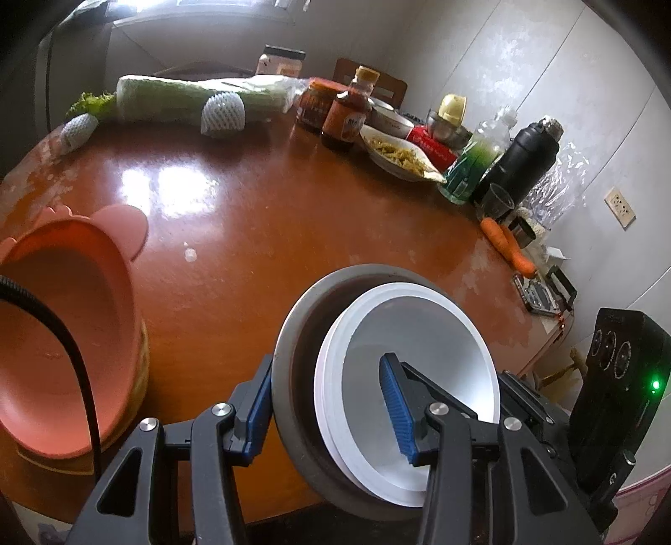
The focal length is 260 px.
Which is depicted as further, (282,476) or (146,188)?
(146,188)

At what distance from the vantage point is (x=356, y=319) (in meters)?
0.108

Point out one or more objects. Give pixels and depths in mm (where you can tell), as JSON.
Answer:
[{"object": "round brown bench", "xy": [260, 218], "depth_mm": 234}, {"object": "pink plate", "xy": [42, 377]}, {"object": "black flask", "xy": [524, 155], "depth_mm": 360}, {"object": "green bottle", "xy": [470, 168], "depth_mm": 385}, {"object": "white bowl", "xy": [420, 336], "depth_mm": 145}, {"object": "yellow dish", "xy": [143, 365]}]

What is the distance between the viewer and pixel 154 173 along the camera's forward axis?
216 millimetres

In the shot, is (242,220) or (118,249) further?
(242,220)

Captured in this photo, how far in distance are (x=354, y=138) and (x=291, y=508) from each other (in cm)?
47.4

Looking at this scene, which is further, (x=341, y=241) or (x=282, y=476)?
(x=341, y=241)

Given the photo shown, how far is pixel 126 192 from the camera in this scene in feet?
0.620

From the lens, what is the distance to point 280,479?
0.124 metres

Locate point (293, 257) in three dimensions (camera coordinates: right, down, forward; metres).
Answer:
(-0.035, -0.031, 0.223)

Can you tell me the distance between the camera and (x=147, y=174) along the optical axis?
21.2 centimetres

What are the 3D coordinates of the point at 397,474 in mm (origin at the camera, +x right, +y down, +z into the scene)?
(32, 90, 101)

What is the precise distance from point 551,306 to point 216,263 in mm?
573

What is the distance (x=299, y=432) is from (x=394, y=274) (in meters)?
0.101

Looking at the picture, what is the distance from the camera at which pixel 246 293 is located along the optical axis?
0.614ft

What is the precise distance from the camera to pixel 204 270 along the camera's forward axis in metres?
0.183

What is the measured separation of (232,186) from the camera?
0.246m

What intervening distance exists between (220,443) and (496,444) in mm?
91
